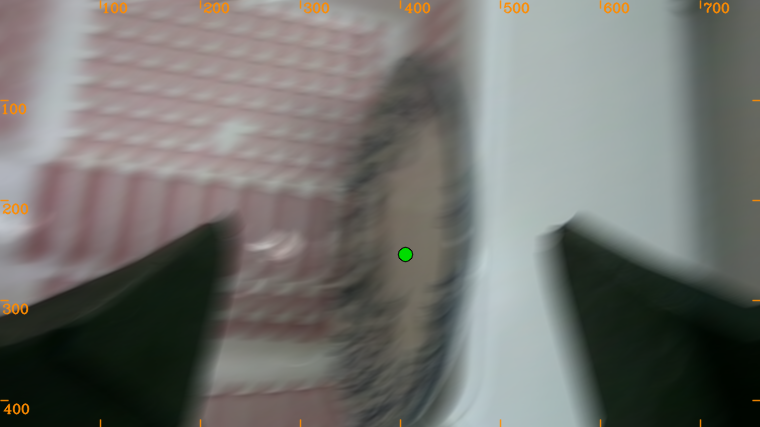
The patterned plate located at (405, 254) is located 17.4 cm from the end effector's fingertips.
